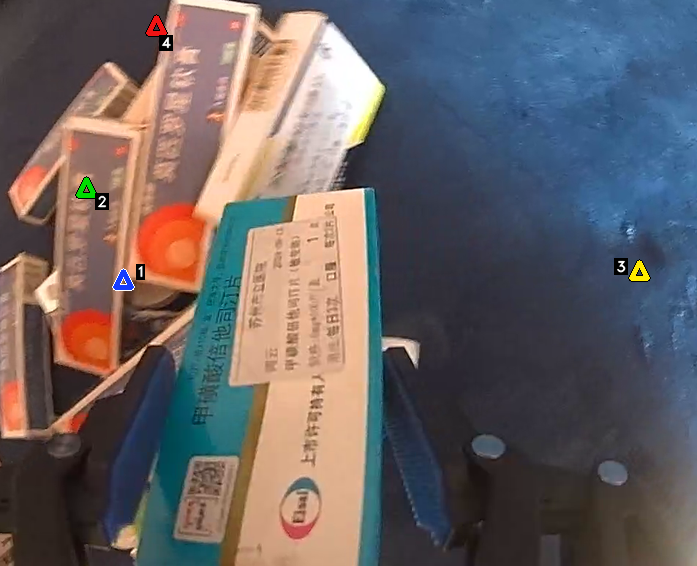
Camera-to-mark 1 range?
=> 18cm
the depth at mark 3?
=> 18cm
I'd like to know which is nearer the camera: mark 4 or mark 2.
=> Mark 2
